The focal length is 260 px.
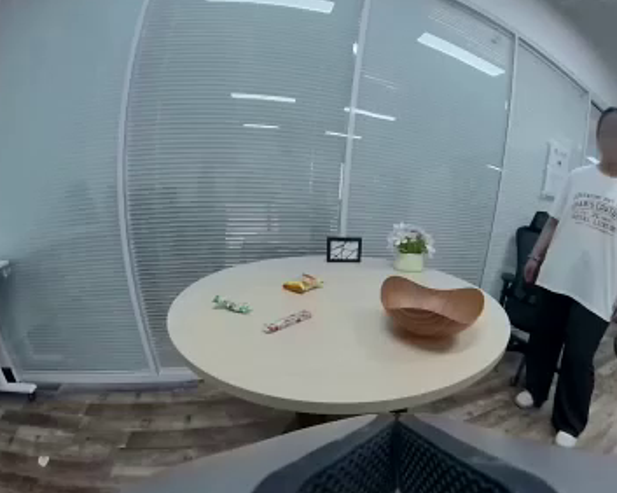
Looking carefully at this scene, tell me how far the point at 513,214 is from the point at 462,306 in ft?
4.96

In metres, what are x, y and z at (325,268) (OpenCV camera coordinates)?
(0.067, 0.086, 1.059)

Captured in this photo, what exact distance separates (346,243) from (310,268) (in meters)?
0.21

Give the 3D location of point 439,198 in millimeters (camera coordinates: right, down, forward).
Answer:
(754, -308, 1432)

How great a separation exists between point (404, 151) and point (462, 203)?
0.51 m

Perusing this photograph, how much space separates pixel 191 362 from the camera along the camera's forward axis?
448mm

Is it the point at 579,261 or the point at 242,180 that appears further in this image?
the point at 242,180

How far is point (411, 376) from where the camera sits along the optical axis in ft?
1.22

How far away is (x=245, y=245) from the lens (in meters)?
1.36

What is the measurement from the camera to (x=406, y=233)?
0.99m

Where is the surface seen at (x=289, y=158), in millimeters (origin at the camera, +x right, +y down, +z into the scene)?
(-103, -428, 1318)

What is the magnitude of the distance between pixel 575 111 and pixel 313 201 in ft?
7.82

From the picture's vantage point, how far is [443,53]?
1.27m

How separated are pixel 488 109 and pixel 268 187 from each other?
143.0cm

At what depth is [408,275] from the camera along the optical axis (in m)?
0.96

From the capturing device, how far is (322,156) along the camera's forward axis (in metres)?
1.33

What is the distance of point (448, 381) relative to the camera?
34.4cm

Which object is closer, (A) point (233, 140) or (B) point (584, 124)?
(A) point (233, 140)

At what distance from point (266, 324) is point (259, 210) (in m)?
0.86

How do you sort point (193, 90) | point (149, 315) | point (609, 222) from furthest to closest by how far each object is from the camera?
point (149, 315) > point (193, 90) > point (609, 222)

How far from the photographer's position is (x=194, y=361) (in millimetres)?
450

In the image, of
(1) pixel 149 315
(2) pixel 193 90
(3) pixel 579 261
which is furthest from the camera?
(1) pixel 149 315

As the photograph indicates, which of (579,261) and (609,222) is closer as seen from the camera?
(609,222)
